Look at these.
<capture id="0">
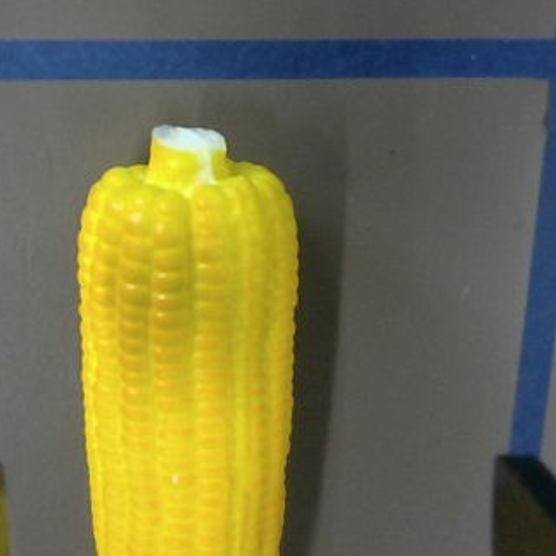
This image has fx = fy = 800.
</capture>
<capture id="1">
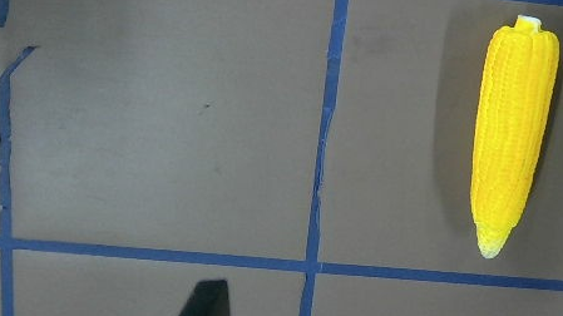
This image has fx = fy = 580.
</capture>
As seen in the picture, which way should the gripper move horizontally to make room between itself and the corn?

left

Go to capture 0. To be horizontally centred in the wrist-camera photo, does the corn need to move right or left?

right

